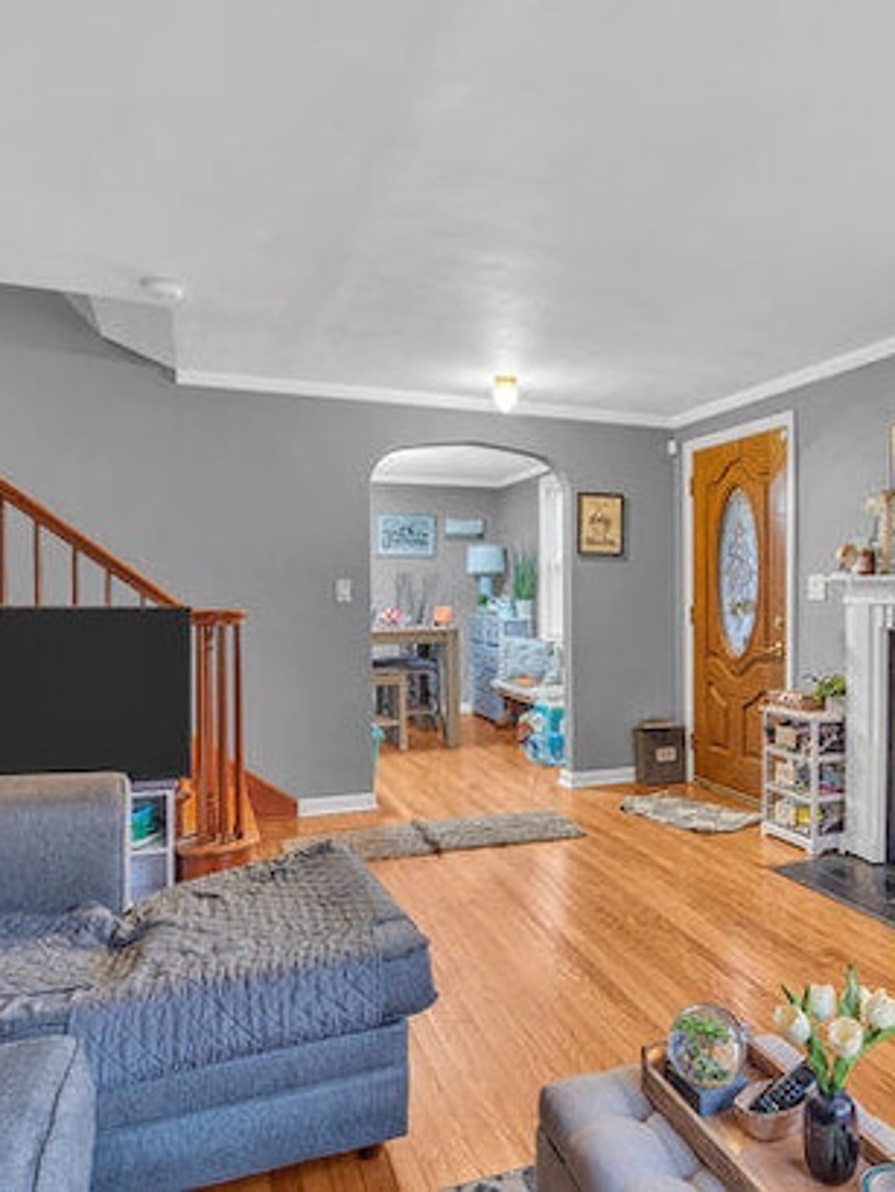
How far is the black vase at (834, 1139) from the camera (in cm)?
130.4
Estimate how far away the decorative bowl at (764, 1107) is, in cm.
140.8
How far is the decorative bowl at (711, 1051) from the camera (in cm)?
152.2
